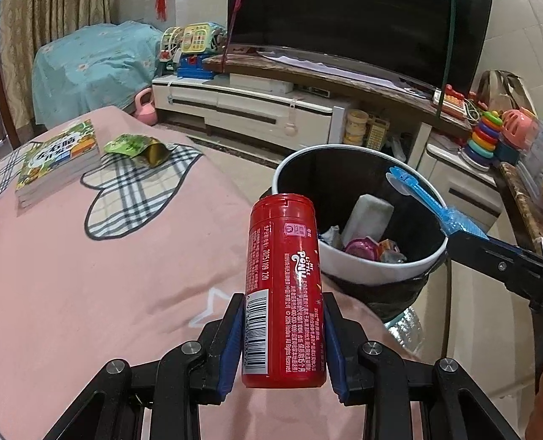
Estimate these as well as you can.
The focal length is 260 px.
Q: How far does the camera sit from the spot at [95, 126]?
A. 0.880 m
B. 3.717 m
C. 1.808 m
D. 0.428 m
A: D. 0.428 m
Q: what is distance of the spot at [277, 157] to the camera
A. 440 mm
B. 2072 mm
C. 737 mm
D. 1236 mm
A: D. 1236 mm
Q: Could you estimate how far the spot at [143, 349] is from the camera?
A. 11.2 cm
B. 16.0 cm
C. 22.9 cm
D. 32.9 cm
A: B. 16.0 cm
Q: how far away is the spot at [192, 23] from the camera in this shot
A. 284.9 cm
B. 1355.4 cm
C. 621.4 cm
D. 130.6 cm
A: D. 130.6 cm
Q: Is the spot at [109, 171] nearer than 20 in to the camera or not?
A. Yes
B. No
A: A. Yes
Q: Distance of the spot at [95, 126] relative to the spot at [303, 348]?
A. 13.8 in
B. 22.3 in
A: B. 22.3 in
